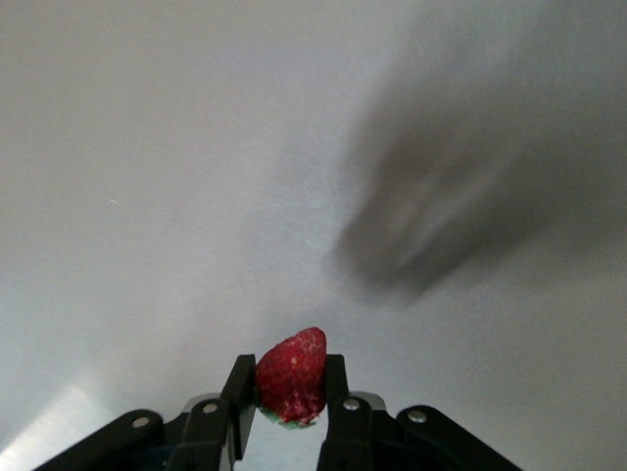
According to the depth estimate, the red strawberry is 0.139 m from the camera.
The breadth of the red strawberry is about 0.026 m.
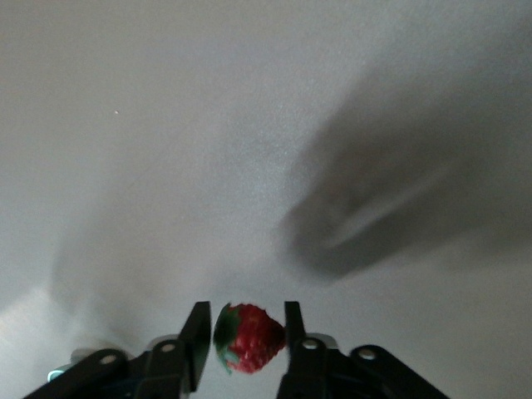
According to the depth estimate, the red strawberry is 0.144 m from the camera.
